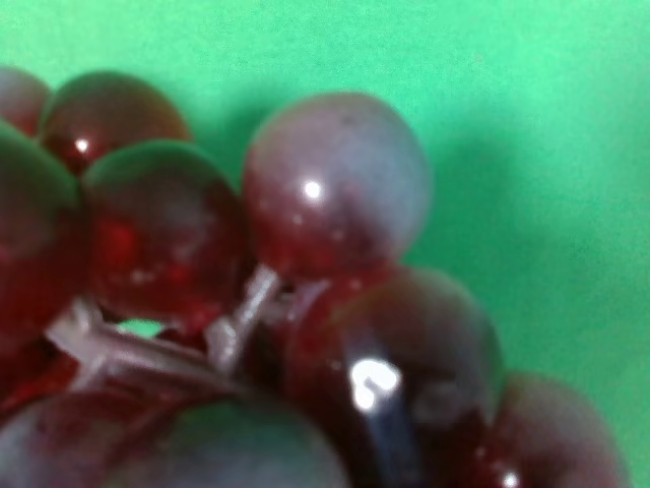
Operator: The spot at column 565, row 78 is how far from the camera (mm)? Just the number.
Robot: 122
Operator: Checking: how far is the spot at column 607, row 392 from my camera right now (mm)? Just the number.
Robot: 104
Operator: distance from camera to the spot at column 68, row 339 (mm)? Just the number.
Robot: 90
